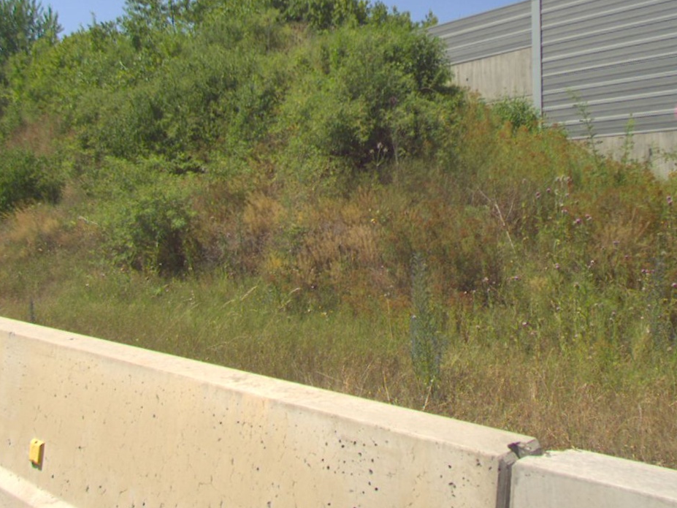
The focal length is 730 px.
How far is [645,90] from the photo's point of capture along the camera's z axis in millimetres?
13467

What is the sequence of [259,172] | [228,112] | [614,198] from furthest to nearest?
[228,112] > [259,172] > [614,198]

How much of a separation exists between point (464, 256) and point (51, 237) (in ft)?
28.0

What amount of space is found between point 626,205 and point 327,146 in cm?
398

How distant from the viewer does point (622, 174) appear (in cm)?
976

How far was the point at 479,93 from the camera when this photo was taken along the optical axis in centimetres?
1531

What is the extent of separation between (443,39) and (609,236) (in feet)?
18.4

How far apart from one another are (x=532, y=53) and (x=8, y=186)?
39.7ft

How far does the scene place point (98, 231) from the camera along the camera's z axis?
42.6 ft

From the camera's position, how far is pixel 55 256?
13476 millimetres

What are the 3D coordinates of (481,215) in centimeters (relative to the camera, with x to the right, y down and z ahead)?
(176, -46, 907)

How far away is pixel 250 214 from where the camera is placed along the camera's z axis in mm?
10765

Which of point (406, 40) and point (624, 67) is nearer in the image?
point (406, 40)

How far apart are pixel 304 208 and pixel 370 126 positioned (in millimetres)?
1492

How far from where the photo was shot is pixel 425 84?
41.3 ft

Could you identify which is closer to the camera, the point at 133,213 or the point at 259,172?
the point at 133,213

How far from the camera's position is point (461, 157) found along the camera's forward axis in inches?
431

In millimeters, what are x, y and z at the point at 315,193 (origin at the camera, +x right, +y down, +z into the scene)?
(-358, -888, 10868)

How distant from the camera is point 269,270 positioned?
32.4 feet

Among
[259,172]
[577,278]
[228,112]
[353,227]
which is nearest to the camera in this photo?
[577,278]

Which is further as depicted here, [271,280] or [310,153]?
[310,153]

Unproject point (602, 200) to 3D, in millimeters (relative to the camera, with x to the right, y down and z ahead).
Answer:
(3079, -611, 8601)

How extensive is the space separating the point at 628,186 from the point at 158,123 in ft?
28.4
